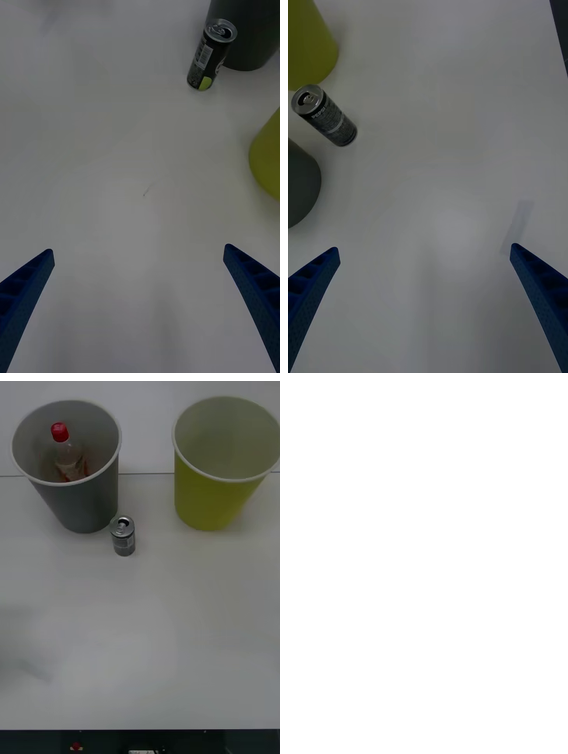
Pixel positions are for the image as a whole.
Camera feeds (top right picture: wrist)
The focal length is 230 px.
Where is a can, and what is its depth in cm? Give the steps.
Position in the image: (324, 114)
Opposite edges: (313, 126), (336, 104)
Apparent span = √((336 − 313)² + (126 − 104)²) = 32 px
True span ≈ 4.9 cm
Distance = focal length × true span ÷ apparent span = 230 × 4.9 ÷ 32 = 35.2 cm
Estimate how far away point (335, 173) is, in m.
0.408
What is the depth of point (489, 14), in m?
0.433
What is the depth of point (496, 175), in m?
0.341
